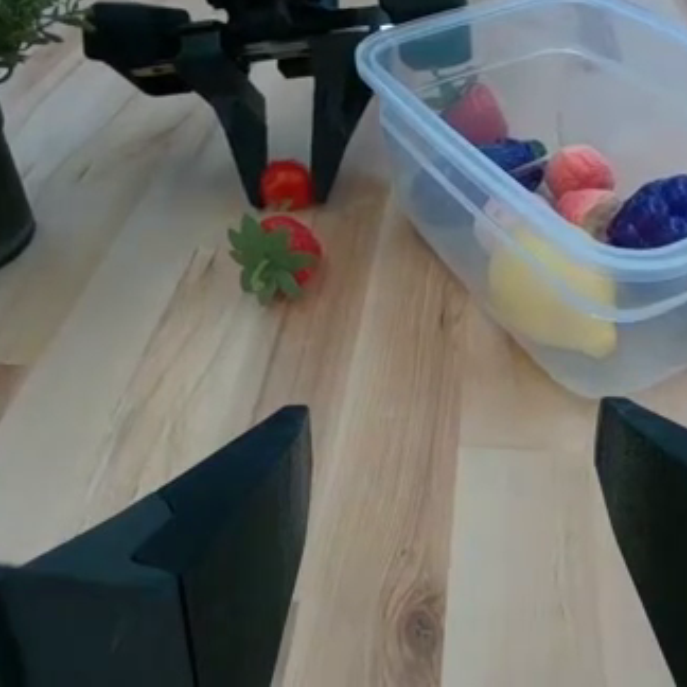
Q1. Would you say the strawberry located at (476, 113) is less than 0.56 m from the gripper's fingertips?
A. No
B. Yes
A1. B

